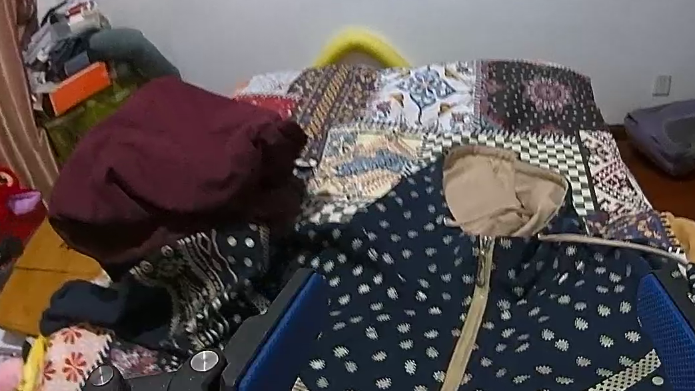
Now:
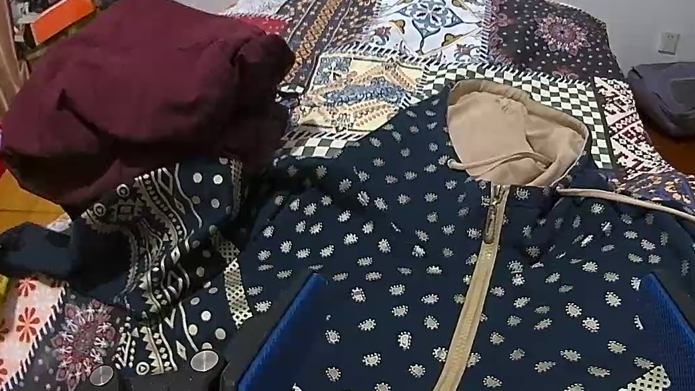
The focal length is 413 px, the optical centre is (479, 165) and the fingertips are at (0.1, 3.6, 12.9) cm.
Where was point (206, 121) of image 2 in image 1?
[238, 194]
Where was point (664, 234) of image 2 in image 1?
[629, 267]
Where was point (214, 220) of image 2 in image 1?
[248, 275]
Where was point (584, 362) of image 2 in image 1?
[553, 374]
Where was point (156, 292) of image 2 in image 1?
[200, 335]
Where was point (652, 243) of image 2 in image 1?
[618, 275]
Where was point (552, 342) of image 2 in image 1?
[528, 361]
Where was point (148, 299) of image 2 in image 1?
[193, 340]
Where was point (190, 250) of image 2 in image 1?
[228, 301]
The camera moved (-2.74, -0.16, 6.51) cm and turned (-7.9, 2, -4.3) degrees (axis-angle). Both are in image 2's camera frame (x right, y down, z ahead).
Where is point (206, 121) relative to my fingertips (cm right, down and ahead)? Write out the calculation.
Same point in image 1: (238, 194)
Lens distortion: too large to triangulate
Depth by eye ≈ 27.0 cm
Right of the camera ≈ -21.3 cm
Down from the camera ≈ -3.4 cm
Offset = (right, down, depth) − fingertips = (-21.3, -3.4, 27.0) − (0.1, 3.6, 12.9) = (-21.4, -7.0, 14.1) cm
If I closed now, would that point be between the fingertips? no
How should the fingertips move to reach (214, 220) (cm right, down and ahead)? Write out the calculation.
Same point in image 1: (248, 275)
Lens distortion: too large to triangulate
Depth by eye ≈ 28.2 cm
Right of the camera ≈ -21.4 cm
Down from the camera ≈ 4.4 cm
Offset = (right, down, depth) − fingertips = (-21.4, 4.4, 28.2) − (0.1, 3.6, 12.9) = (-21.5, 0.8, 15.3) cm
If I closed now, would that point be between the fingertips? no
